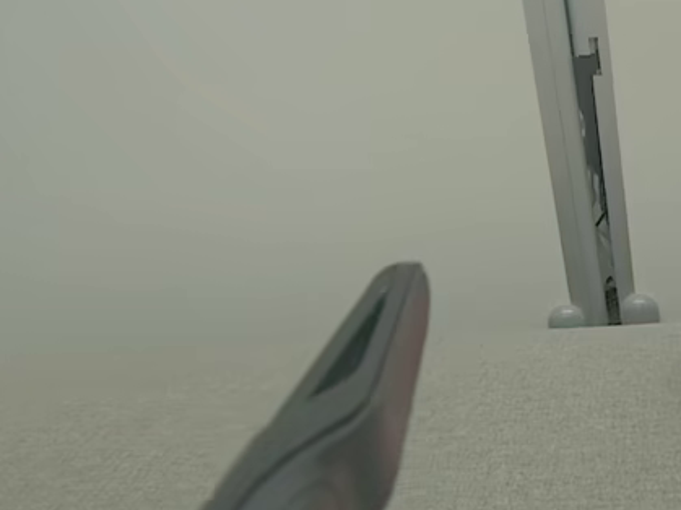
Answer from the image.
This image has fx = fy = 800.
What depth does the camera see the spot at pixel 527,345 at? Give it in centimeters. 46.8 centimeters
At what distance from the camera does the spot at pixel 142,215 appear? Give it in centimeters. 87.7 centimeters
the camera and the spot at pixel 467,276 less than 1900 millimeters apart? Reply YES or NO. YES
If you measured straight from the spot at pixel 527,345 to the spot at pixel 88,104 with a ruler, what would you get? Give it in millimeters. 546 millimeters
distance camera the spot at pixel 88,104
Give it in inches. 33.5 inches
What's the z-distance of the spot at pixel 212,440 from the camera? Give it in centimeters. 44.1 centimeters
